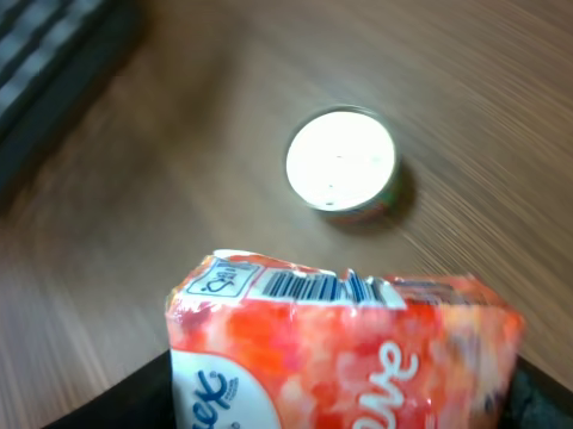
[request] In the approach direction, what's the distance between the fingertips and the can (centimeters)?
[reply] 17.3 centimetres in the pointing direction.
